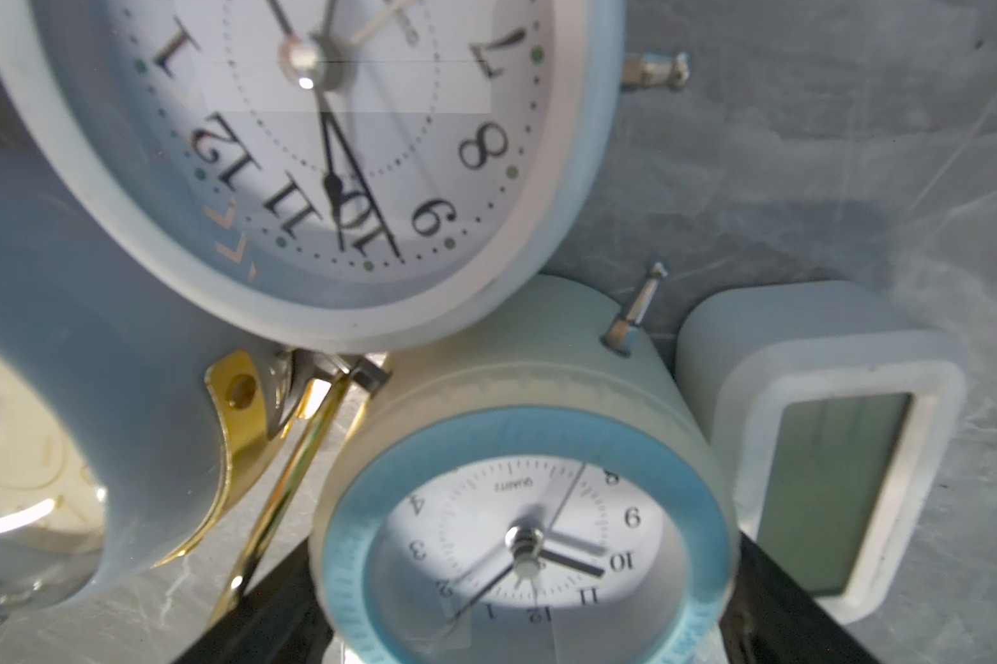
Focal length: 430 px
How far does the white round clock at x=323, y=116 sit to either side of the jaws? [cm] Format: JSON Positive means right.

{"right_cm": -3.1}

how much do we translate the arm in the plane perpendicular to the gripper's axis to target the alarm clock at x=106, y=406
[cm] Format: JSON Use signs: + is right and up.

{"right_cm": -7.0, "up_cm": 4.2}

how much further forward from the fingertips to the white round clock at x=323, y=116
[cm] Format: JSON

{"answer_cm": 0.7}

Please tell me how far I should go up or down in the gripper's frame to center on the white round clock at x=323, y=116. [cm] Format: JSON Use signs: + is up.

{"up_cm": 8.3}

